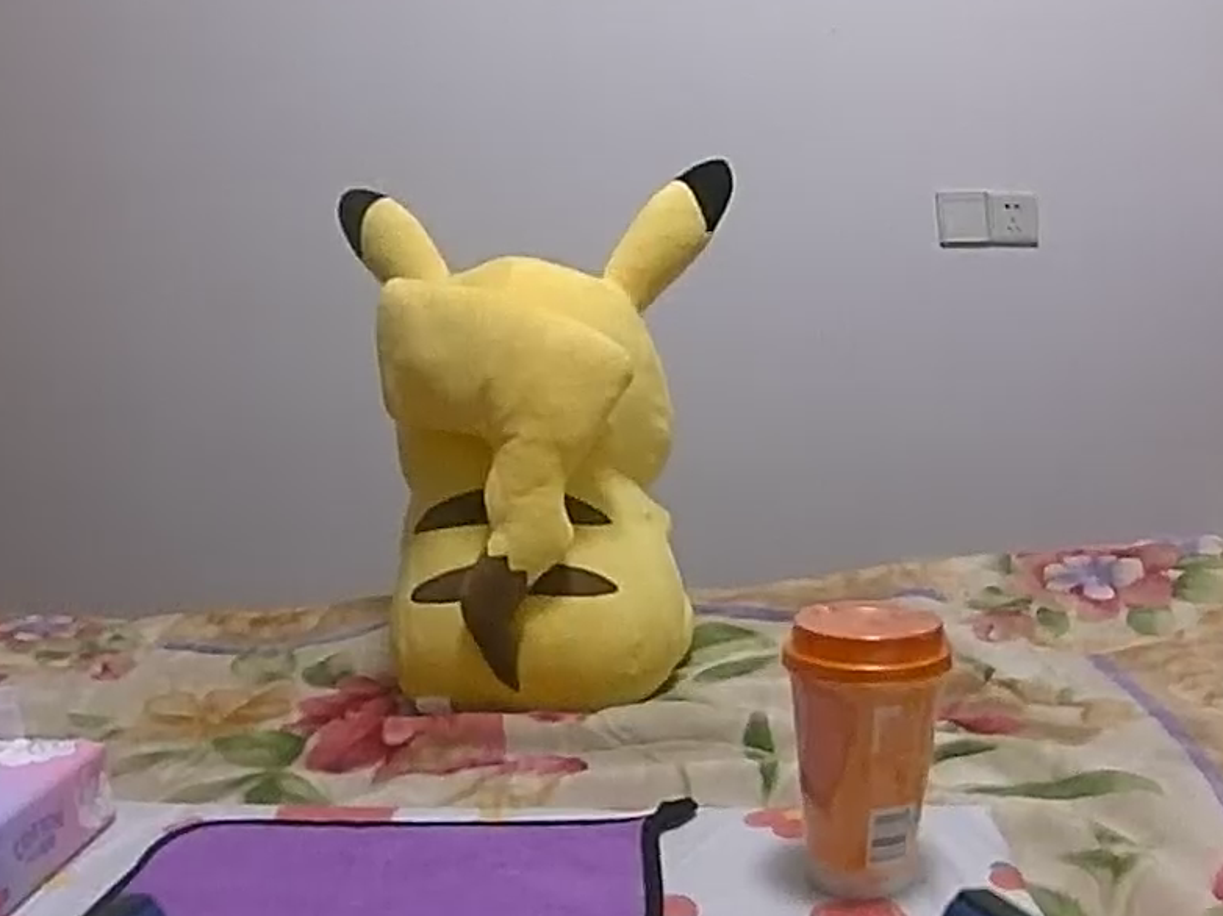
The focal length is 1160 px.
Which is nearest the camera out of the orange cup at column 871, row 666 and the yellow plush toy at column 524, row 391?
Answer:
the orange cup
Does the orange cup at column 871, row 666 surpass 4 cm in width? Write 1 for yes and 0 for no.
Answer:
1
how long is the orange cup at column 871, row 666
Answer:
14.4 cm
Could you tell me how far apart the yellow plush toy at column 524, row 391 and the orange cup at column 871, row 666 really are?
Answer:
39.8 cm
